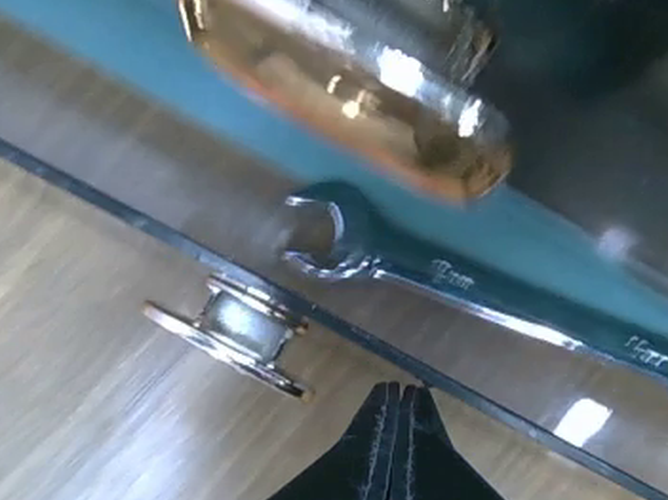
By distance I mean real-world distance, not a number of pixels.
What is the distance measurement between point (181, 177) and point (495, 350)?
3.80 inches

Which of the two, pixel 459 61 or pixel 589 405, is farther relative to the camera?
pixel 589 405

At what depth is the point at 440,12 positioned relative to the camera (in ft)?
0.262

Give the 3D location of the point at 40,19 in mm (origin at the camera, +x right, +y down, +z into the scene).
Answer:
(-73, -57, 203)

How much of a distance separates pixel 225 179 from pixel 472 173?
0.130 metres

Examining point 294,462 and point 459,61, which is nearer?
point 459,61

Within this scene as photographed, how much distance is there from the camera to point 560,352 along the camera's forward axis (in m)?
0.205

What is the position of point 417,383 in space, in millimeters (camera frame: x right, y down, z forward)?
(23, 37, 202)

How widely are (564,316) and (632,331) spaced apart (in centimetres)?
2.1

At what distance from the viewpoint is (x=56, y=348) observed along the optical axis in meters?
0.197

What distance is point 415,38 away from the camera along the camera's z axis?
81 millimetres

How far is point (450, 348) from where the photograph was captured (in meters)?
0.203

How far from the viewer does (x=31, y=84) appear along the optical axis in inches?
8.03

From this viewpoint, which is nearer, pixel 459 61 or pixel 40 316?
pixel 459 61

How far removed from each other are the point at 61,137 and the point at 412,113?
0.483 feet

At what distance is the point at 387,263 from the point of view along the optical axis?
0.656 ft

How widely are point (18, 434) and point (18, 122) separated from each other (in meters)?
0.079

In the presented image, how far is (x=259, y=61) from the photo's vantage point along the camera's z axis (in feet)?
0.277

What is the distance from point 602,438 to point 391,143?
15.3cm

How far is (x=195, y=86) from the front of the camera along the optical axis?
202 mm

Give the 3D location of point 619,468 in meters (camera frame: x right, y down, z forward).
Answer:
(0.082, 0.063, 0.203)
